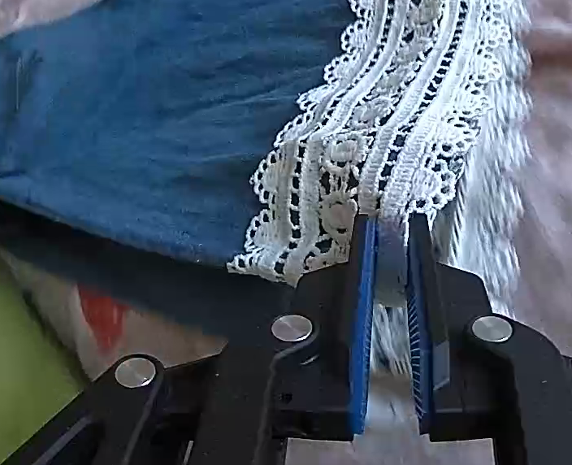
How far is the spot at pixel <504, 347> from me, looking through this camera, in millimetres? About 72 mm
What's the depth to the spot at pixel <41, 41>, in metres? About 0.346 m
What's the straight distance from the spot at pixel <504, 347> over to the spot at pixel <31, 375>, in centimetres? About 26.7 cm
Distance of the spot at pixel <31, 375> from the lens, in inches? About 10.1 in
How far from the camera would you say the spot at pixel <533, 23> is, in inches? About 6.2 in
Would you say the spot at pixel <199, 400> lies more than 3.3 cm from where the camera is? Yes
